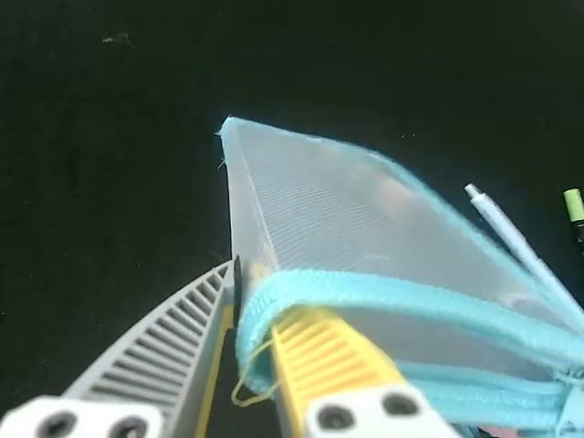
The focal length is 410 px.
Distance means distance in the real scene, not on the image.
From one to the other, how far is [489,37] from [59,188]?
367 millimetres

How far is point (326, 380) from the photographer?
0.286 ft

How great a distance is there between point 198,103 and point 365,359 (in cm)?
25.0

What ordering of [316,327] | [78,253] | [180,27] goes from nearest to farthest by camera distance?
[316,327], [78,253], [180,27]

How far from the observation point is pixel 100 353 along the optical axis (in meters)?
0.24

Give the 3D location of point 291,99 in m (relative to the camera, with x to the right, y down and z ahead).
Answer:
(0.007, -0.086, 0.314)

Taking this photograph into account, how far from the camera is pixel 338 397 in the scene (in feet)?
0.25

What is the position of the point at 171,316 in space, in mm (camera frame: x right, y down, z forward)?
(-29, 27, 108)

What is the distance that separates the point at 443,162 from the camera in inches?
12.48

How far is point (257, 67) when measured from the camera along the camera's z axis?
1.045 feet

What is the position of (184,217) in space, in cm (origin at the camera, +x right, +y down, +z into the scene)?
(-6.4, 0.3, 27.2)

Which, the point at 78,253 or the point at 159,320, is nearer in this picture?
the point at 159,320

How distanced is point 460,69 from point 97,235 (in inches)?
12.23

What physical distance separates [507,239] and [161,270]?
0.23 metres

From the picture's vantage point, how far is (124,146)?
0.923 feet

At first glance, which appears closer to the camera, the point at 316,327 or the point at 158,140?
the point at 316,327

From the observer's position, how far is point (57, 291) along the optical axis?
247 mm

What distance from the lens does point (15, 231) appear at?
25.4 centimetres

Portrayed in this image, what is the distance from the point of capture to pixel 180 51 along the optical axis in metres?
0.31

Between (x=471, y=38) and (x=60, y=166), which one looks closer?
(x=60, y=166)

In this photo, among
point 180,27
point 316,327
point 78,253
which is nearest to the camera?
point 316,327

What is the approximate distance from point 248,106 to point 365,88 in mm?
95
